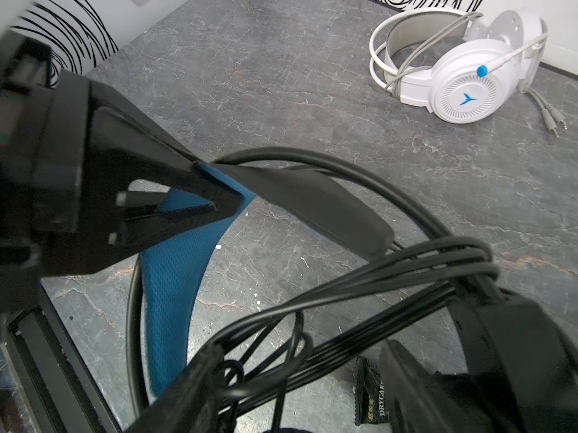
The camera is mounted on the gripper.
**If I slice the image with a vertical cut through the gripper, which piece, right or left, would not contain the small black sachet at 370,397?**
left

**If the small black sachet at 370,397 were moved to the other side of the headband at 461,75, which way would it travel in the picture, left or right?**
right

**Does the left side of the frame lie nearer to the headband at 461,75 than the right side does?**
no

